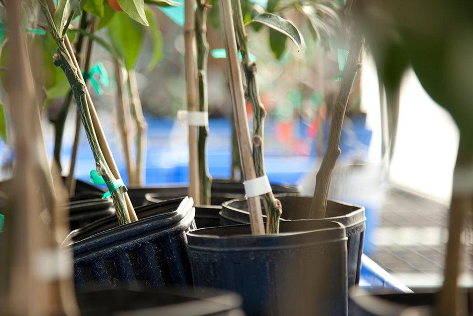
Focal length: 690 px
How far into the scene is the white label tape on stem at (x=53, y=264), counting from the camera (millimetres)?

~474 millimetres

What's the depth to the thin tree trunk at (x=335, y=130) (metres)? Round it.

~0.70 metres

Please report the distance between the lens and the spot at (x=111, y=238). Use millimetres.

~695 millimetres

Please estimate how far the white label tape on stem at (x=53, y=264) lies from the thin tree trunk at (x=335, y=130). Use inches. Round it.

~14 inches

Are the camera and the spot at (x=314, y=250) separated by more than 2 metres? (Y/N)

N

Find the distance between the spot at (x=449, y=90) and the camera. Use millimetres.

~460 millimetres

